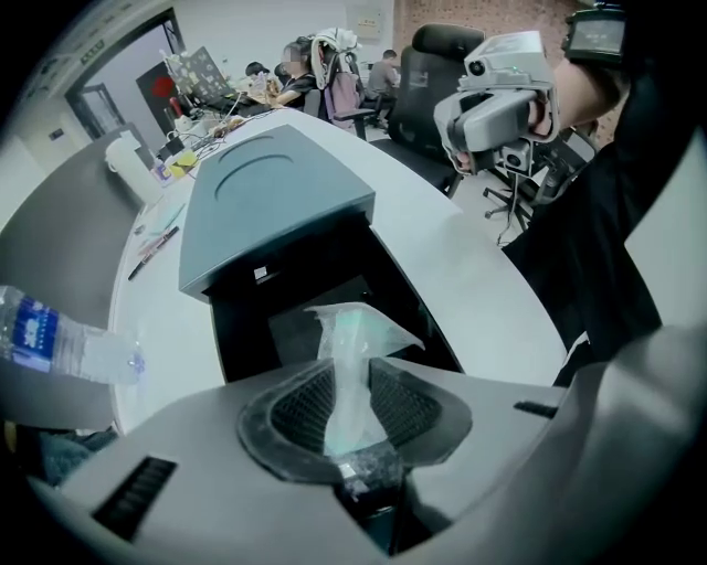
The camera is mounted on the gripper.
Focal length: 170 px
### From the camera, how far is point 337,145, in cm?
28.5 cm

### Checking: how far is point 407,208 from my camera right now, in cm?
19.6 cm

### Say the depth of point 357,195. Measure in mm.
106 mm

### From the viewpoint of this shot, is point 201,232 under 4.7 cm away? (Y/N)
N

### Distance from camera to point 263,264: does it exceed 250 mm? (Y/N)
N

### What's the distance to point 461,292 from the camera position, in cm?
14.7 cm

